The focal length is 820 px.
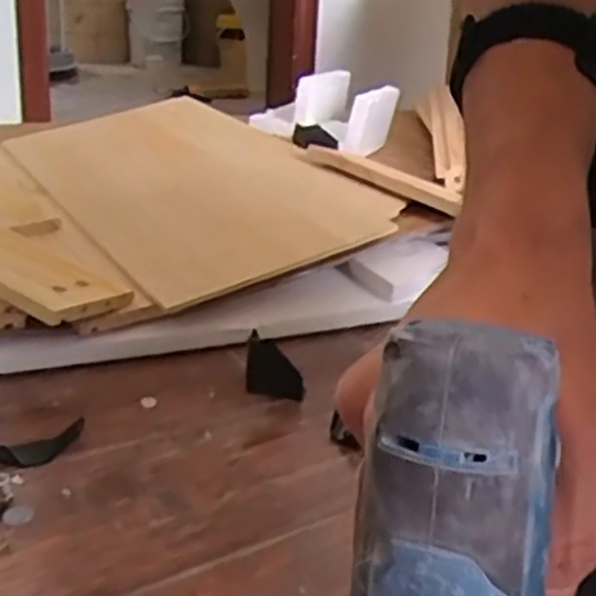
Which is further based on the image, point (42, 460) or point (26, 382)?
point (26, 382)

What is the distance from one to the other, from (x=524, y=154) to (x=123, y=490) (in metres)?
0.43

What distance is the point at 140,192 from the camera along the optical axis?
3.297 feet

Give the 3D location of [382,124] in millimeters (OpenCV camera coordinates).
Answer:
(131, -269, 1265)

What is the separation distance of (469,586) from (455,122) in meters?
1.04

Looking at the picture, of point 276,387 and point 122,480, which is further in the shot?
point 276,387

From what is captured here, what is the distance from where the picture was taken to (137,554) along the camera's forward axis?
21.37 inches

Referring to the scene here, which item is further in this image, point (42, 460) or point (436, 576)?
point (42, 460)

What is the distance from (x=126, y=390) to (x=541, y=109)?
0.53 meters

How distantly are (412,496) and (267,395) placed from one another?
552 mm

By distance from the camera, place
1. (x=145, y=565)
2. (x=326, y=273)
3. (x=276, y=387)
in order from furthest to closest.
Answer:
(x=326, y=273)
(x=276, y=387)
(x=145, y=565)

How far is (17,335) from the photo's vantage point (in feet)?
2.45

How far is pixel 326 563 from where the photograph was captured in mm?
538

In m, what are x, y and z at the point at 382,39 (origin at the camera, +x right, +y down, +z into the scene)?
(0.185, -0.568, 1.783)

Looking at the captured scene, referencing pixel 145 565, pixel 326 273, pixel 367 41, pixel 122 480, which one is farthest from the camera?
pixel 367 41

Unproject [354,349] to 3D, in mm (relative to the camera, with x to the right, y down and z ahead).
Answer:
(60, 54, 874)

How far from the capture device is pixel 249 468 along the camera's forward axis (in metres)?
0.64

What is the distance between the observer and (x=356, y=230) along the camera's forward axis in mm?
912

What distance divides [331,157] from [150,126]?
0.28 metres

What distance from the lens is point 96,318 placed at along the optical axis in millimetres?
773

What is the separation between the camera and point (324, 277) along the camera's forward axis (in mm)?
896

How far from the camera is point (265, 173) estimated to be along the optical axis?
3.503ft

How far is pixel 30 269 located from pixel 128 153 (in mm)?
365
